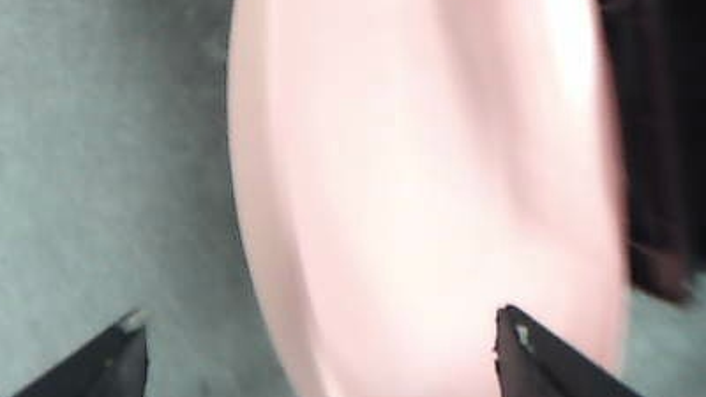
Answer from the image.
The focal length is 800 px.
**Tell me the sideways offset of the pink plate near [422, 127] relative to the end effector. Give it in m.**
Just about 0.031 m to the right.

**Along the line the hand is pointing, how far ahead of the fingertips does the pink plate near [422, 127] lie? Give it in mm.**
Approx. 139 mm.

